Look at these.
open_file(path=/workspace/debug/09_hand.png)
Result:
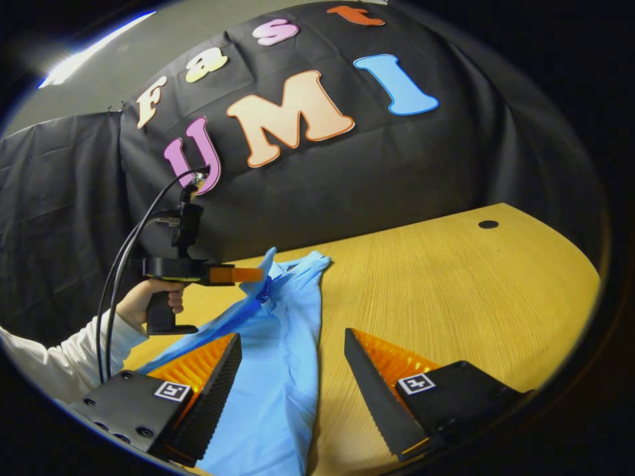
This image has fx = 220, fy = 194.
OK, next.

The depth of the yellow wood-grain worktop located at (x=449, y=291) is 26.4 cm.
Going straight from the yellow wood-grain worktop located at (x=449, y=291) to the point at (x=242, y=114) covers 77.6 cm.
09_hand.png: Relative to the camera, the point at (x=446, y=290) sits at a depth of 26.9 cm.
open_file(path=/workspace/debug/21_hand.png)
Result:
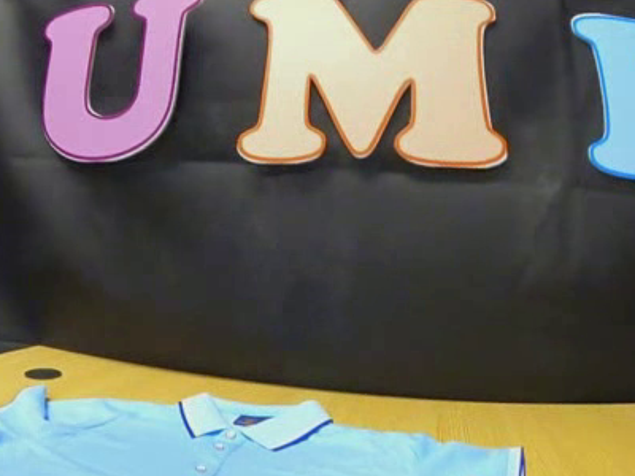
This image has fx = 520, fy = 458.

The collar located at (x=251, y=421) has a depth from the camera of 50.4 cm.
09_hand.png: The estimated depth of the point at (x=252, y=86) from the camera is 52.5 cm.
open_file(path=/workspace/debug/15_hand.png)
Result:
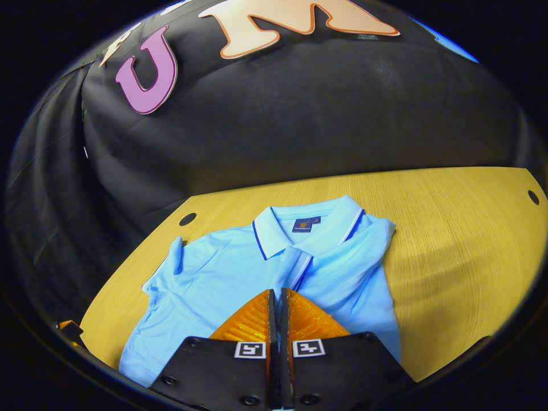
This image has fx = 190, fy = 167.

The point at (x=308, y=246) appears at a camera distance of 22.2 cm.
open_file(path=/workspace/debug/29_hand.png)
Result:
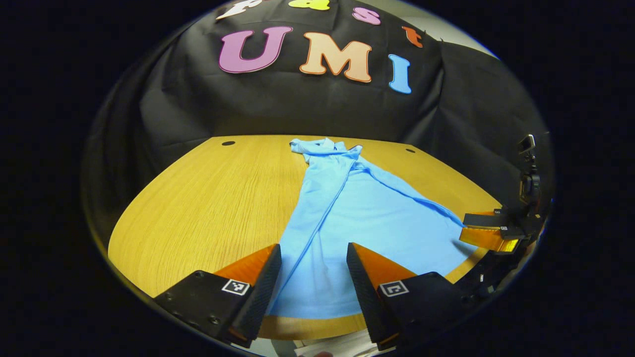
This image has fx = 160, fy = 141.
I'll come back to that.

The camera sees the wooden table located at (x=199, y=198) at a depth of 23.7 cm.
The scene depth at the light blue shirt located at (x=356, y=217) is 24.1 cm.
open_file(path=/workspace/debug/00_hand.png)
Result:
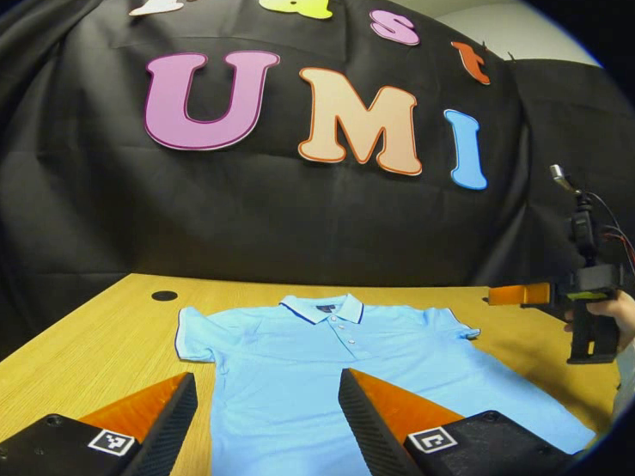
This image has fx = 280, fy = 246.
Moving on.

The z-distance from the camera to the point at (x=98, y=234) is 49.1 cm.
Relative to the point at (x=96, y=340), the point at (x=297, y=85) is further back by 31.4 cm.
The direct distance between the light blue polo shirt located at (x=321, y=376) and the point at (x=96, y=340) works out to 29.9 cm.
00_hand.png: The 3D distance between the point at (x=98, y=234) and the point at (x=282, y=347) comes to 51.9 cm.
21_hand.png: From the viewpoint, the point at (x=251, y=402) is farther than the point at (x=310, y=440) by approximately 12.8 cm.
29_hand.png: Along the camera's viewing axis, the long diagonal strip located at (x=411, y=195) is 29.8 cm out.
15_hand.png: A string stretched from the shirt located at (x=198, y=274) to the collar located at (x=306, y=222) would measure 19.1 cm.
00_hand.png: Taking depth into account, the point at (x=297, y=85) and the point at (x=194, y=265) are 54.3 cm apart.
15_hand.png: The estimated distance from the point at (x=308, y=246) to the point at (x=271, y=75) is 32.8 cm.
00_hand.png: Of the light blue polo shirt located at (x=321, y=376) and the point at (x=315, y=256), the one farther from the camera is the point at (x=315, y=256).
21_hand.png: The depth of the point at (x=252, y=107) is 67.0 cm.
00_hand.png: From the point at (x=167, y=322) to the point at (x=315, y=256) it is 37.4 cm.
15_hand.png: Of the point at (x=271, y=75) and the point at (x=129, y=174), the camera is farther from the point at (x=129, y=174).
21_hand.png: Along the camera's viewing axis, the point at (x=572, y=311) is 61.2 cm out.
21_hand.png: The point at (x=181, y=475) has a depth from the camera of 36.0 cm.
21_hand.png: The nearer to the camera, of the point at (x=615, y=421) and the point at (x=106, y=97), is the point at (x=615, y=421).
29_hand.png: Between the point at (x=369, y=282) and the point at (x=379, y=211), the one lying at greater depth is the point at (x=379, y=211).
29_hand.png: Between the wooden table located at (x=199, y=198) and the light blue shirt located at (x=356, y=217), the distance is 28.6 cm.
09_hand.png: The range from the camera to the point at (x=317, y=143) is 56.5 cm.
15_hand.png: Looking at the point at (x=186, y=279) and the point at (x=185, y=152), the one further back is the point at (x=185, y=152).
